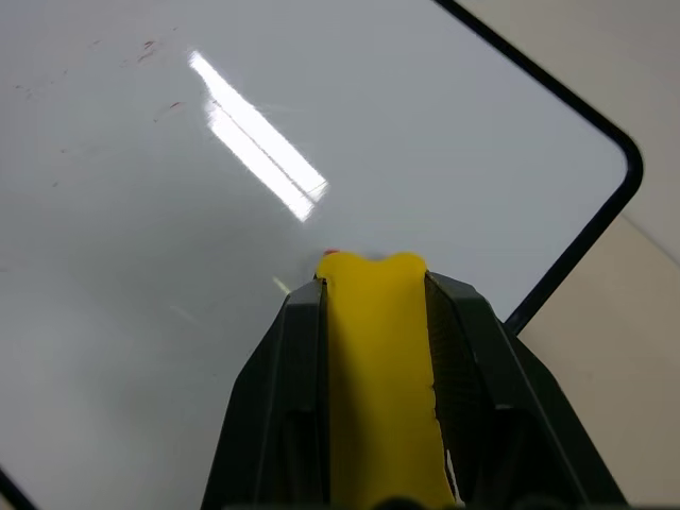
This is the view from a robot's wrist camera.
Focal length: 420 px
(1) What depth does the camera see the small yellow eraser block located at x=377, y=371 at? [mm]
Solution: about 92 mm
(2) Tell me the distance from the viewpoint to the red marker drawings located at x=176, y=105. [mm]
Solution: about 138 mm
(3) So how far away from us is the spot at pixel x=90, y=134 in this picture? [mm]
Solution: about 136 mm
